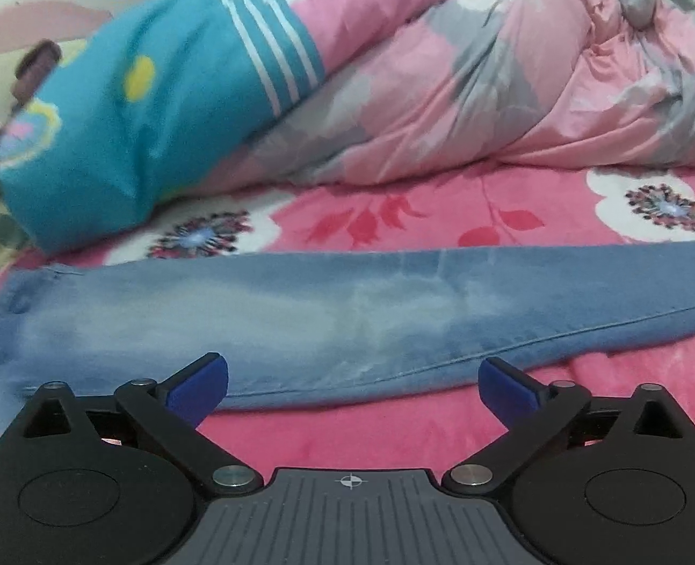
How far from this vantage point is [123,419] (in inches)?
3.18

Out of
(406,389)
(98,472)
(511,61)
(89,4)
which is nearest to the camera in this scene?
(98,472)

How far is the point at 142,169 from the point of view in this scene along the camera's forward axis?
0.428m

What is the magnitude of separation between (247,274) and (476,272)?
0.193m

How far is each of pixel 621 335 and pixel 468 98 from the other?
339mm

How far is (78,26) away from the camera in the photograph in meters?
0.891

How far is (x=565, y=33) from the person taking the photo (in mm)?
454

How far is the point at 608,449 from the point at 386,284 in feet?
0.837

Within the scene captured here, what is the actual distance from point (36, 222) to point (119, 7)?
145.7 cm

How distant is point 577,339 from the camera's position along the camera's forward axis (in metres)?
0.232

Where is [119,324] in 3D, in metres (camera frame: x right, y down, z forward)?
(-0.190, 0.036, 0.297)

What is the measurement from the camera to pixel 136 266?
382 mm

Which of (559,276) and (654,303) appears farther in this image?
(559,276)

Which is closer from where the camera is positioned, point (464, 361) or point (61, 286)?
point (464, 361)

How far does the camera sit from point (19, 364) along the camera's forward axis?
10.10 inches

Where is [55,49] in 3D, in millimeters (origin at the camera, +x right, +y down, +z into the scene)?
(-684, -529, 630)

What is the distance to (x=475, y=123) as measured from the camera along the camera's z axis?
451mm

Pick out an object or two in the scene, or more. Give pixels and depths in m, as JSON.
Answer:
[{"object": "pink flowered blanket", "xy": [405, 218], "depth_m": 0.431}]
